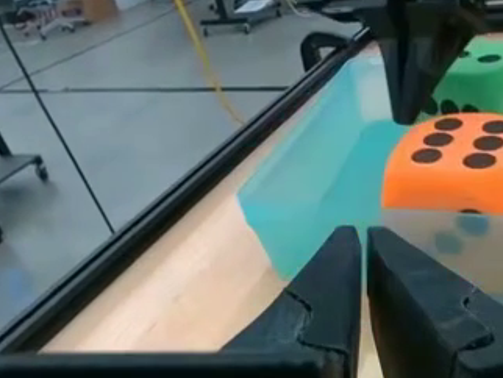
Find the left/right offset of the green die located at <491, 78> relative to the tips of the gripper. Answer: 113 mm right, roughly.
In the approach direction, what's the distance between the fingertips and the green die located at <491, 78>? Answer: Around 254 mm to go.
